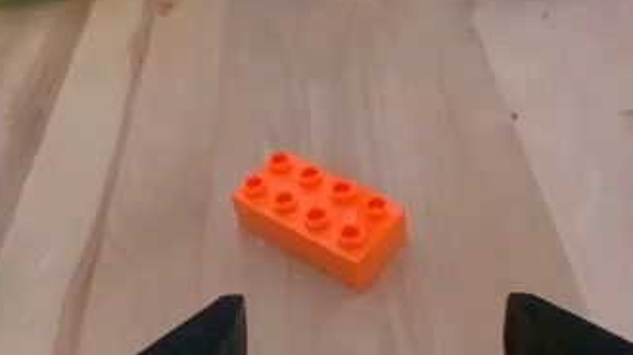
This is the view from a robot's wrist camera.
the small orange block distance along gripper axis: 11.6 cm
the small orange block offset from gripper (L/R): 0.6 cm to the left
